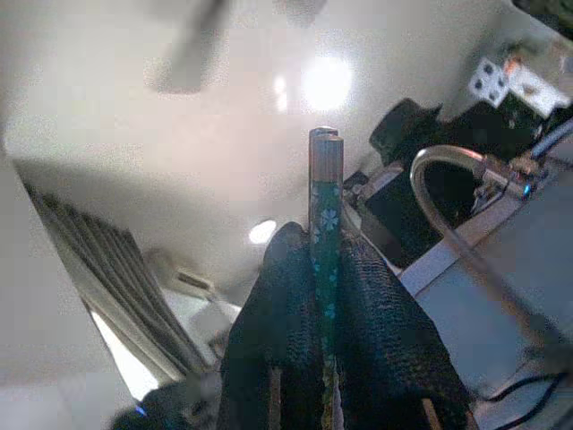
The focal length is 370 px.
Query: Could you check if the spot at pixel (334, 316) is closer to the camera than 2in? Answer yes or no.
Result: no
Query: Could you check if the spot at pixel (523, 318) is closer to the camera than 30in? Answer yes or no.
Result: yes
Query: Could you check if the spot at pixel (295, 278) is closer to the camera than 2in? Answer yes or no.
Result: no
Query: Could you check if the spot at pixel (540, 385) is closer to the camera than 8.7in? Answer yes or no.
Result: no
